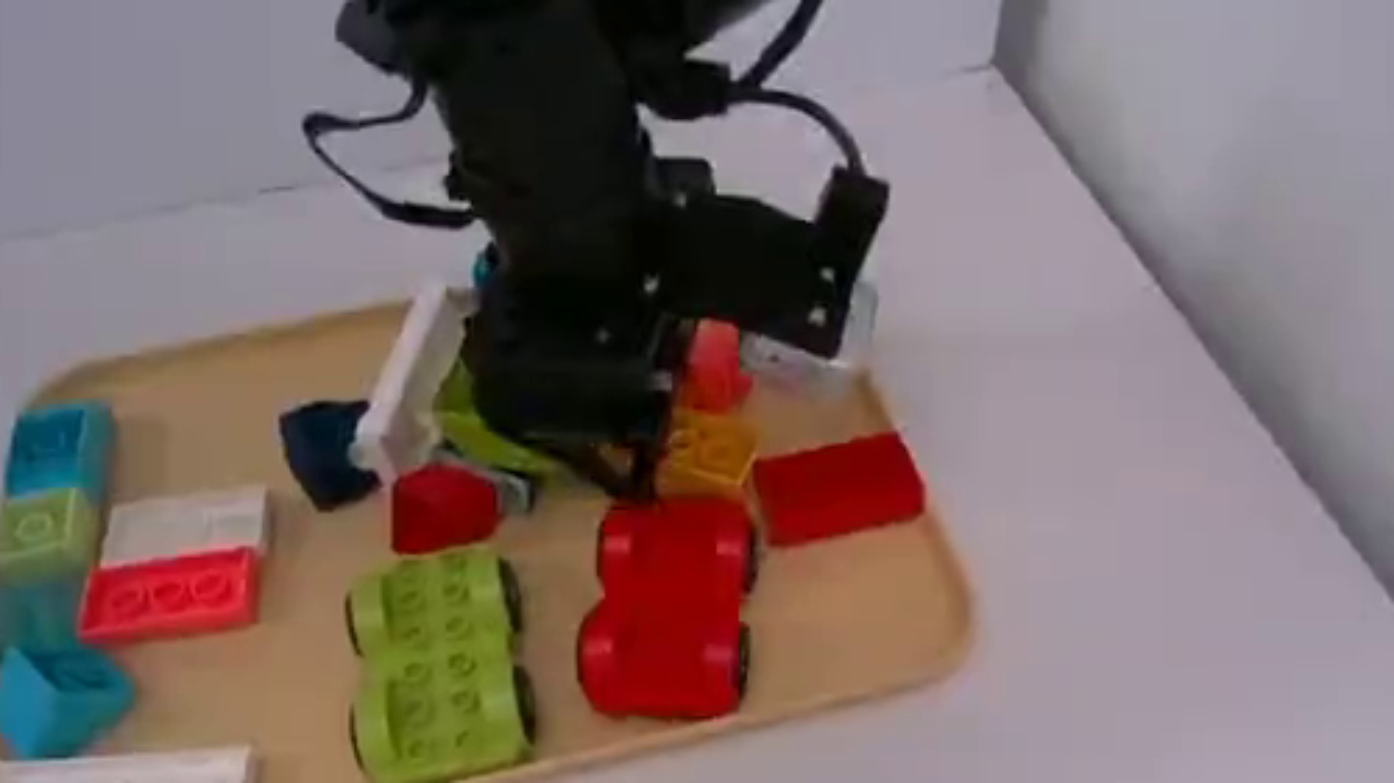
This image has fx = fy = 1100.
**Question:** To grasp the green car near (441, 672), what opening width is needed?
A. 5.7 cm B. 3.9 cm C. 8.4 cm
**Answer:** A.

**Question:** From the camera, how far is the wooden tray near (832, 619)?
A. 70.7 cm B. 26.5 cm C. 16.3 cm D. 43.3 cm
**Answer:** D.

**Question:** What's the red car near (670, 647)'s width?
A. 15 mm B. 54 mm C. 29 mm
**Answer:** B.

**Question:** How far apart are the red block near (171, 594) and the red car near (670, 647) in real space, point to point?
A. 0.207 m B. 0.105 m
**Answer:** A.

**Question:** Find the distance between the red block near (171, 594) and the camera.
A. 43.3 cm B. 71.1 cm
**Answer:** A.

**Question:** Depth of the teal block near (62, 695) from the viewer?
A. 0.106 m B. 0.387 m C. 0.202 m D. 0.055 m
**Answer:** B.

